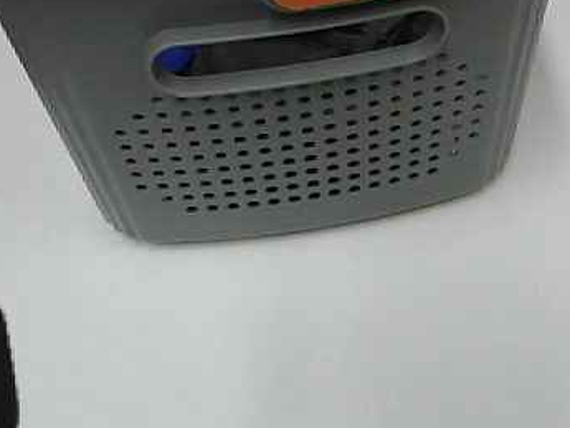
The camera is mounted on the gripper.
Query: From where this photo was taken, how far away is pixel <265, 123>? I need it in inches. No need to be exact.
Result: around 14 in
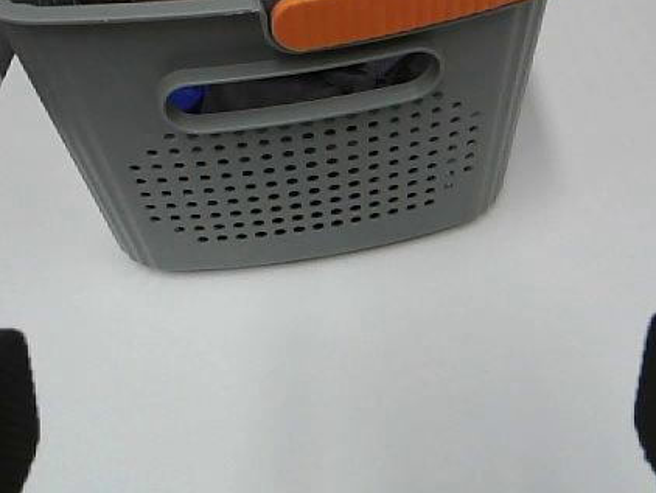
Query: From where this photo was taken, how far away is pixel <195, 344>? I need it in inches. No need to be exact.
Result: around 16 in
